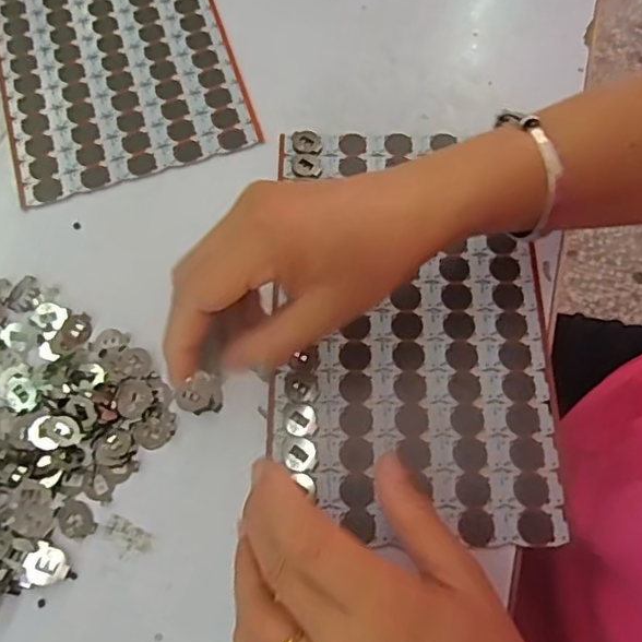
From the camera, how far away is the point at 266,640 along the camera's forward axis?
0.840 feet

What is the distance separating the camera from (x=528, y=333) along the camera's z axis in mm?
357

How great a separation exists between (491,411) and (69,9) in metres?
0.408

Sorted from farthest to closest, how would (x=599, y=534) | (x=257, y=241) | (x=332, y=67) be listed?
(x=332, y=67), (x=599, y=534), (x=257, y=241)

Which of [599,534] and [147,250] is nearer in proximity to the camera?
[599,534]

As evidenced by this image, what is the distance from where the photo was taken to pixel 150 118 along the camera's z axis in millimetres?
417

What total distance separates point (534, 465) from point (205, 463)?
17.4 centimetres

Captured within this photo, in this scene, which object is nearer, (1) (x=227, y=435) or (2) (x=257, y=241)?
(2) (x=257, y=241)

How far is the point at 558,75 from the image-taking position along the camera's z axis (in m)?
0.422

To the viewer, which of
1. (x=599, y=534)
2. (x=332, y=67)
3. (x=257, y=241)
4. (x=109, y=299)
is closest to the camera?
(x=257, y=241)

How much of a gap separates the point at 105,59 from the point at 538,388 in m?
0.362

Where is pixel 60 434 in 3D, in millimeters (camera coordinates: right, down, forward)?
(-136, 59, 340)

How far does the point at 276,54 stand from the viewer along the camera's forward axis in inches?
16.83

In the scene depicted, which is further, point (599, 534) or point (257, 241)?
point (599, 534)

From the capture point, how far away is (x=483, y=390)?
0.347m

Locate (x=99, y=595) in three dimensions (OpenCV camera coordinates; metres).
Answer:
(-0.107, 0.133, 0.318)

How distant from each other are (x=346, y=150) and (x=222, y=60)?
0.378 ft

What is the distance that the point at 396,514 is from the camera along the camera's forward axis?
275 millimetres

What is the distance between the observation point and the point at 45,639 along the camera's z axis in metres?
0.310

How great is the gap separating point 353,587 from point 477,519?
11.1cm

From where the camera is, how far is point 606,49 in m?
1.366

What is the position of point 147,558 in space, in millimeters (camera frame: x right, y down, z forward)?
(-86, 118, 325)

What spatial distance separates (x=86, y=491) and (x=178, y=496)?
4.7 centimetres
